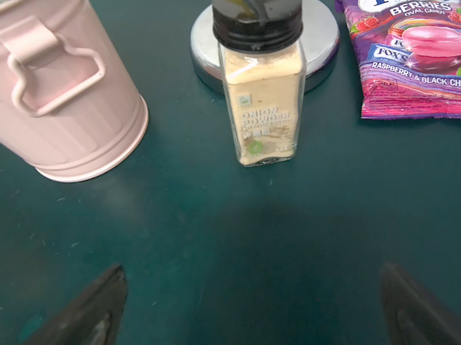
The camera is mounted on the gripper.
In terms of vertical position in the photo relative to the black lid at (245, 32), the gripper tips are further down.
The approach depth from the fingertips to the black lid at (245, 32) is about 74 mm.
